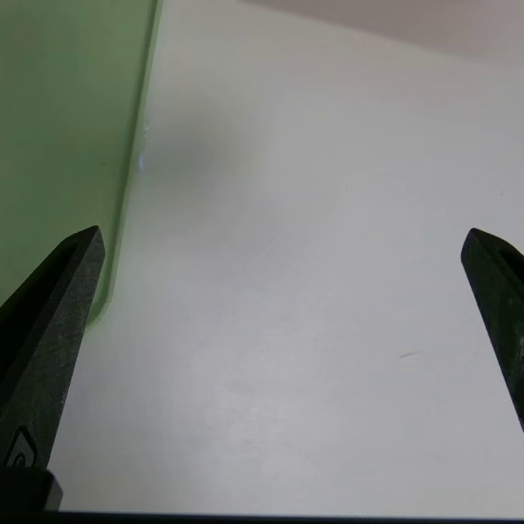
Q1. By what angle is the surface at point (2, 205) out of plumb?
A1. ~90°

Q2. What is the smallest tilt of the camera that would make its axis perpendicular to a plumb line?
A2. ~78°

